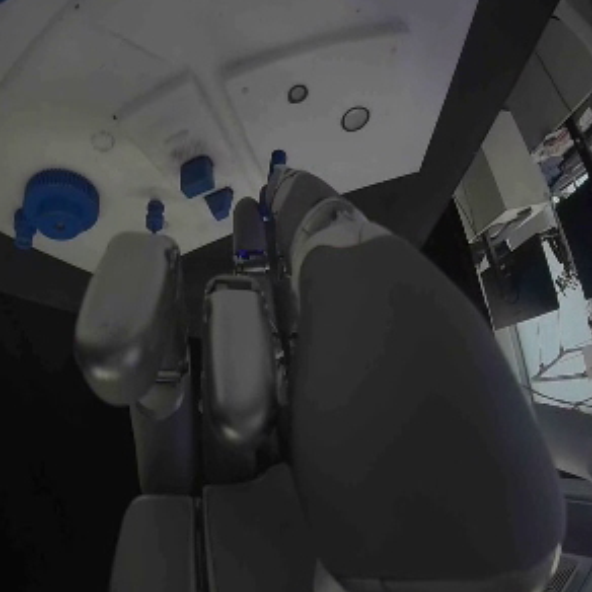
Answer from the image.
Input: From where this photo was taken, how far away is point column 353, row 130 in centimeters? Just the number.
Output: 19.2
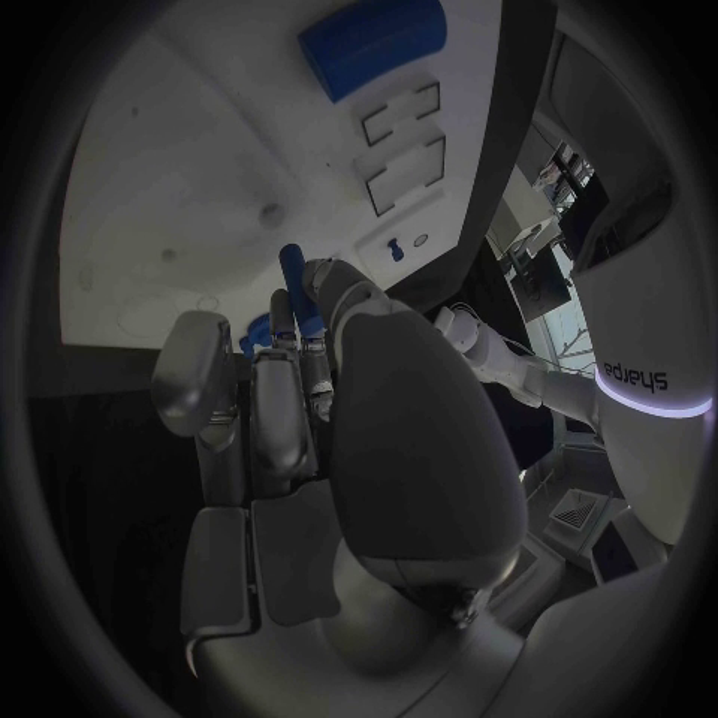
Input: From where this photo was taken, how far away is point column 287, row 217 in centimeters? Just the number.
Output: 13.2
